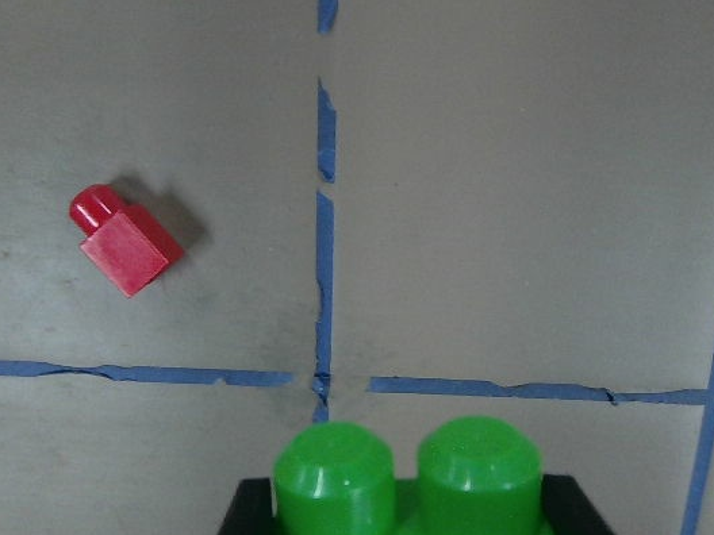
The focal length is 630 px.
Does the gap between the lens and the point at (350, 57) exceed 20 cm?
yes
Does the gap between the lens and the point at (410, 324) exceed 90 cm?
no
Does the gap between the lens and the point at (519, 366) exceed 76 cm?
no
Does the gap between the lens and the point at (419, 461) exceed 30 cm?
no
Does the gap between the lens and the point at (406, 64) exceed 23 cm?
yes
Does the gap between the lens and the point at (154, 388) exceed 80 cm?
no
